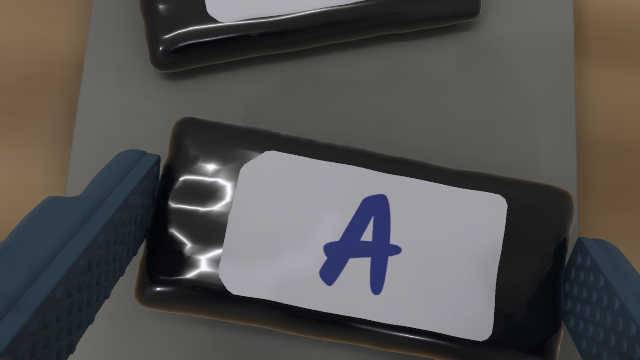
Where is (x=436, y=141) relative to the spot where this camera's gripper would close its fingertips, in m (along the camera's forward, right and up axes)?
(0.037, 0.026, 0.025)

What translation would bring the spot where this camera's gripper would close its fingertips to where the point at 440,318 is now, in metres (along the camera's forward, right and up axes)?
(-0.013, 0.017, -0.020)

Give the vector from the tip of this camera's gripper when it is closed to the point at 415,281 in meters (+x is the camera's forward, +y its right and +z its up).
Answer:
(-0.011, 0.012, -0.012)

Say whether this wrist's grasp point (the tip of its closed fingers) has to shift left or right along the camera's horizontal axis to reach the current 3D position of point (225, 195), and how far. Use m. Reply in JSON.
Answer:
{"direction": "left", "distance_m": 0.034}

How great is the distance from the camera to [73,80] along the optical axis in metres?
0.194

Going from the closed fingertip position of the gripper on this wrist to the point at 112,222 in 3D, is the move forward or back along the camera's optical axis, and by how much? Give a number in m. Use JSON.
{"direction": "back", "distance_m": 0.034}

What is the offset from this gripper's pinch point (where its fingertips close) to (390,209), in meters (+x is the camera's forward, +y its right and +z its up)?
(-0.008, 0.006, 0.005)

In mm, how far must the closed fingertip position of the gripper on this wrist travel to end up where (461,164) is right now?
53

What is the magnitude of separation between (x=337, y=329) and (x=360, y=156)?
4.2cm

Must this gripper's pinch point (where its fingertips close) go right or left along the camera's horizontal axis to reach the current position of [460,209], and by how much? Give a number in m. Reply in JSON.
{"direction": "right", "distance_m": 0.023}

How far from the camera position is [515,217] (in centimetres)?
14.6

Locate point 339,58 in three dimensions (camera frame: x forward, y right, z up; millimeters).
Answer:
(192, 6, 39)

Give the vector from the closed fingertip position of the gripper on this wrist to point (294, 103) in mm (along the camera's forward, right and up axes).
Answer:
(37, -19, 37)

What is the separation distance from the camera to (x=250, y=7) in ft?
0.575

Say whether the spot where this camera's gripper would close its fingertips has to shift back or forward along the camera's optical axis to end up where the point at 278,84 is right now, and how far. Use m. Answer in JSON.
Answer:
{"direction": "forward", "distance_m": 0.037}

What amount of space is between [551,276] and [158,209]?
3.81 inches

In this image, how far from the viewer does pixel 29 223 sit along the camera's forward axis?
4.25 inches

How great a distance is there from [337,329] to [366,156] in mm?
42

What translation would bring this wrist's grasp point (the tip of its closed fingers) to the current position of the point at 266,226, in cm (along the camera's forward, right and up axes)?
(-1.1, -2.4, 0.1)

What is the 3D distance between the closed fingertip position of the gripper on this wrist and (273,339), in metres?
0.048
